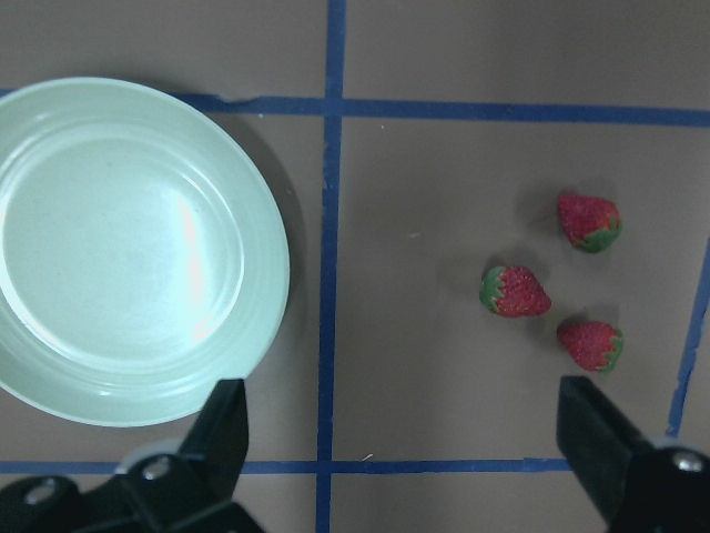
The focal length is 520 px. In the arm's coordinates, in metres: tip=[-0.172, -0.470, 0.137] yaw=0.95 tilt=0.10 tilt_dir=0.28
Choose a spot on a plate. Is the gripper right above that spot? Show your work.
Plate: pixel (144, 261)
Where the gripper would land: (368, 260)
Gap right in the image ≈ -0.130 m
Gap up in the image ≈ 0.004 m
Image right, in the arm's axes = (cos(yaw), sin(yaw)) = (cos(0.95), sin(0.95)) = (0.582, 0.813)
Image up, in the arm's axes = (-sin(yaw), cos(yaw)) = (-0.813, 0.582)
Move = gap right · image right + gap up · image up = -0.130 · (0.582, 0.813) + 0.004 · (-0.813, 0.582) = (-0.079, -0.103) m
New position = tip + move = (-0.172, -0.470) + (-0.079, -0.103) = (-0.251, -0.573) m
Length of the move = √((-0.079)² + (-0.103)²) = 0.130 m
Lined up (within 0.02 m)? 0.130 ≥ 0.02, so no
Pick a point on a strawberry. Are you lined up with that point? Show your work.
Strawberry: pixel (511, 293)
Where the gripper would land: (368, 260)
Gap right in the image ≈ 0.078 m
Gap up in the image ≈ -0.015 m
Image right, in the arm's axes = (cos(yaw), sin(yaw)) = (cos(0.95), sin(0.95)) = (0.582, 0.813)
Image up, in the arm's axes = (-sin(yaw), cos(yaw)) = (-0.813, 0.582)
Move = gap right · image right + gap up · image up = 0.078 · (0.582, 0.813) + (-0.015) · (-0.813, 0.582) = (0.058, 0.055) m
New position = tip + move = (-0.172, -0.470) + (0.058, 0.055) = (-0.114, -0.415) m
Length of the move = √(0.058² + 0.055²) = 0.080 m
Lined up (within 0.02 m)? 0.080 ≥ 0.02, so no
